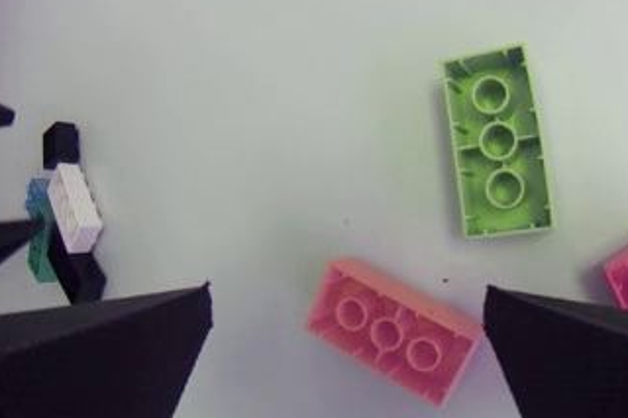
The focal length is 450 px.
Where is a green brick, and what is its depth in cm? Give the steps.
Location: (491, 106)
Edge pixels: (485, 53), (508, 232)
Apparent span = sqrt((508 - 485)^2 + (232 - 53)^2) = 180 px
Actual span: about 6.2 cm
Distance from the camera = focal length * actual span / apparent span = 450 * 6.2 / 180 = 15.5 cm
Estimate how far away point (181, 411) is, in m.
0.242
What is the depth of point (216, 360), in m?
0.226
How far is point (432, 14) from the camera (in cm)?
17.6
